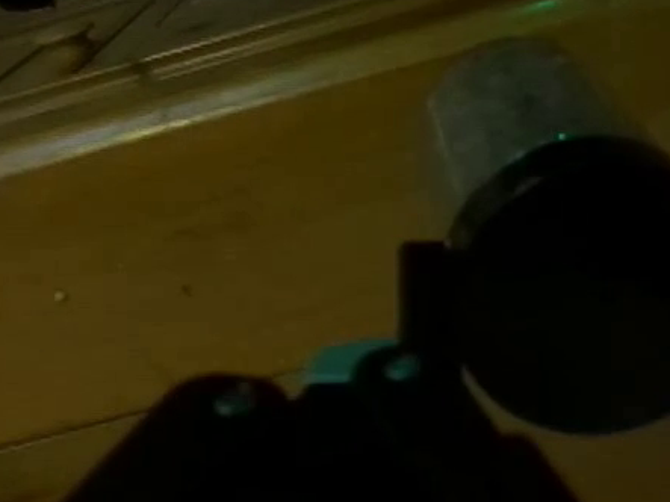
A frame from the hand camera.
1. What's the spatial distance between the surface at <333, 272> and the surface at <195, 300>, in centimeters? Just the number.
4.0
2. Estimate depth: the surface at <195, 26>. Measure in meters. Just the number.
0.667
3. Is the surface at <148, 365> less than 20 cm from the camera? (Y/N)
N
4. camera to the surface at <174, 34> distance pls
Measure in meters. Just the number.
0.669
